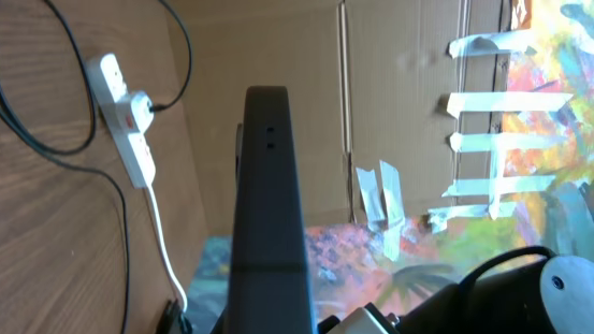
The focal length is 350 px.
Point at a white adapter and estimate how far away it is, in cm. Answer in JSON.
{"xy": [125, 107], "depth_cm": 48.2}
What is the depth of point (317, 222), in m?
1.098
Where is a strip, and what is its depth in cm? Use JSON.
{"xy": [511, 101], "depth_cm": 95.3}
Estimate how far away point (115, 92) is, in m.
0.488
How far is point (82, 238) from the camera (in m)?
0.418
